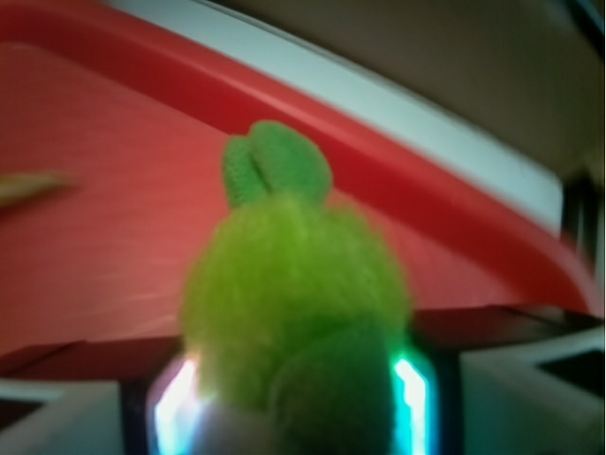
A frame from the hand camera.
Point 147,235: less than 150 mm from camera? Answer yes or no.
=> Yes.
Give me the depth of point 531,164. (in mm) Roughly is fine.
=> 136 mm.
Estimate how far from the lens point 400,236 is. (in mm) Roughly is fine.
=> 112 mm.
From this vantage point, how far off is point 531,52 (mm)? Roughly is fine.
=> 101 mm.
Please tell me the depth of point 213,146 as seen from the camera. (in mm) Roughly is fine.
=> 114 mm.
